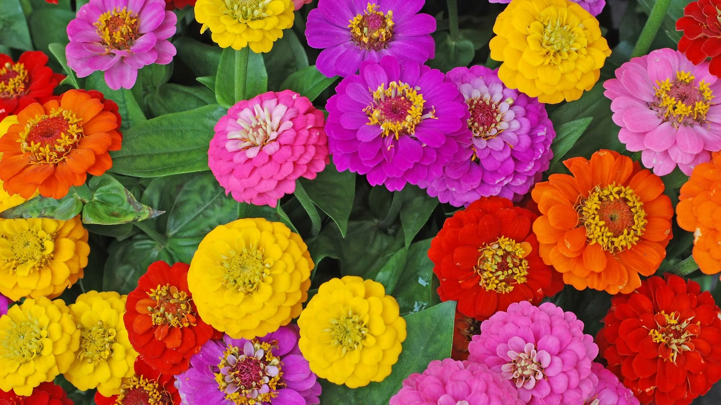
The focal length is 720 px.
[request] Guess how far the layered petal rosette @ (268, 146) is from the lens. Use cm.
[reply] The layered petal rosette @ (268, 146) appears at a camera distance of 30.6 centimetres.
[request] How far away from the viewer does the green leaf @ (409, 360) sit (cm)?
[reply] From the lens, the green leaf @ (409, 360) is about 32.0 centimetres away.
[request] Say the depth of the red zinnia flower @ (490, 258). Use cm.
[reply] Looking through the camera, the red zinnia flower @ (490, 258) is about 31.8 centimetres away.
[request] What is the depth value of the zinnia flower @ (604, 222) (cm)?
[reply] The zinnia flower @ (604, 222) is at a depth of 30.8 centimetres.
[request] Camera-to-purple zinnia flower @ (394, 122) range (cm)?
[reply] The estimated depth of the purple zinnia flower @ (394, 122) from the camera is 31.0 centimetres.
[request] What's the 3D distance the zinnia flower @ (604, 222) to the purple zinnia flower @ (394, 122) (cm)?
[reply] The 3D distance between the zinnia flower @ (604, 222) and the purple zinnia flower @ (394, 122) comes to 9.9 centimetres.
[request] Could you check which is nearer to the camera, the surface at (710, 262) or the surface at (151, 55)?
[reply] Of the surface at (710, 262) and the surface at (151, 55), the shallower in depth is the surface at (710, 262).
